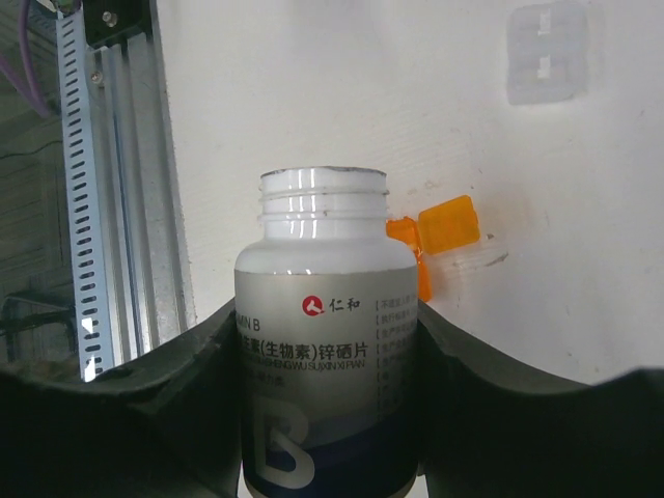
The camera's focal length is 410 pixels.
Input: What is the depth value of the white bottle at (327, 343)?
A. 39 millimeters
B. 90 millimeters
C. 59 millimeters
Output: B
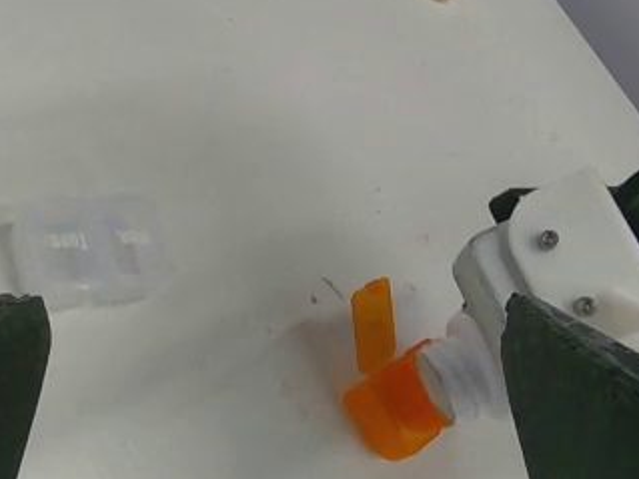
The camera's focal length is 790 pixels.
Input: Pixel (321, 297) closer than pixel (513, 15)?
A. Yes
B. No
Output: A
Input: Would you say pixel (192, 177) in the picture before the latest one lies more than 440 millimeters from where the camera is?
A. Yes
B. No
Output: B
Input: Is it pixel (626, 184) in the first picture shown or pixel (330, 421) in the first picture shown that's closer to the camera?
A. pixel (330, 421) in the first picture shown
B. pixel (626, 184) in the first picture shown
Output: A
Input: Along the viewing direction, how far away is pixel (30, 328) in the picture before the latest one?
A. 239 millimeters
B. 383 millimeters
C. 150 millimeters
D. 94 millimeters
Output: B
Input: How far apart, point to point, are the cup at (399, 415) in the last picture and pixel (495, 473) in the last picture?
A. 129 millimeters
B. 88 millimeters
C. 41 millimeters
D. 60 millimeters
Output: B
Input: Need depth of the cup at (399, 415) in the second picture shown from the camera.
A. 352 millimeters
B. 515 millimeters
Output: A
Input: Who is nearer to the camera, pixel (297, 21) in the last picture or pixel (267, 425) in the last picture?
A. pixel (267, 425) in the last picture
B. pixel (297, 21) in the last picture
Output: A
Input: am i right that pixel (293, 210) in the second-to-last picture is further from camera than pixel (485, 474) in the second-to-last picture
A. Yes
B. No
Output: A
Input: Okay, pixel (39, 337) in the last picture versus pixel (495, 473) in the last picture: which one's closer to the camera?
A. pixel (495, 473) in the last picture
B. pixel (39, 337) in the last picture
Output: B
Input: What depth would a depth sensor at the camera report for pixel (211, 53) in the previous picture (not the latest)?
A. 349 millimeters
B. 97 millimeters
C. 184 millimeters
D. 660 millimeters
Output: A
